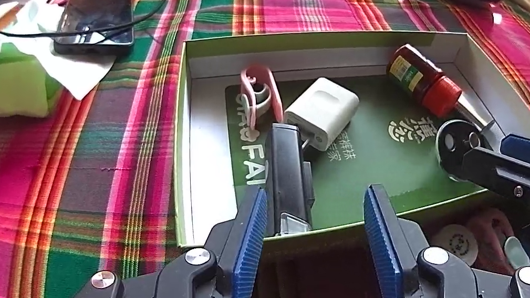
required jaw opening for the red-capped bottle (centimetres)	3.0
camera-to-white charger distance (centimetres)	19.7
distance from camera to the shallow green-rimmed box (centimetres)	16.6
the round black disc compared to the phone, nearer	round black disc
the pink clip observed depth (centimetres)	22.1
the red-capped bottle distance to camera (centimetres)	22.6
